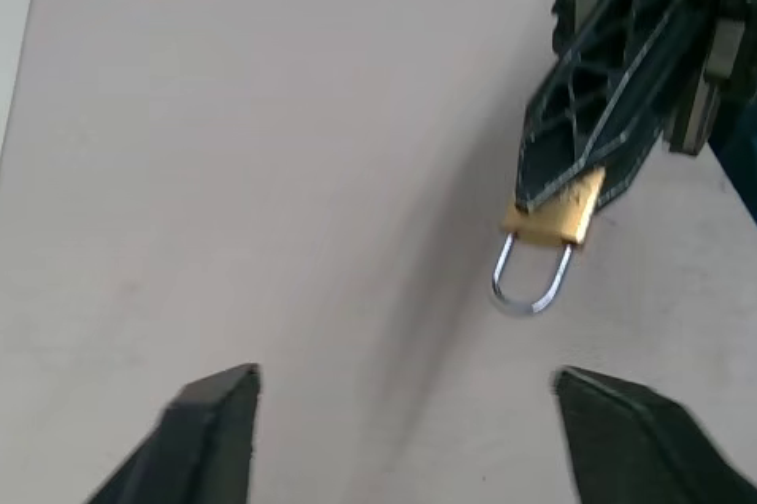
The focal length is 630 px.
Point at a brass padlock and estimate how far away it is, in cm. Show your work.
Pixel: (562, 219)
Edges: (502, 224), (574, 247)
Apparent size = sqrt((574 - 502)^2 + (247 - 224)^2) = 76 px
Actual size ≈ 1.7 cm
Depth = focal length * actual size / apparent size = 630 * 1.7 / 76 = 14.1 cm
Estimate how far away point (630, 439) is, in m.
0.079
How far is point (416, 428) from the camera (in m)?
0.230
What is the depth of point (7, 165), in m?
0.312
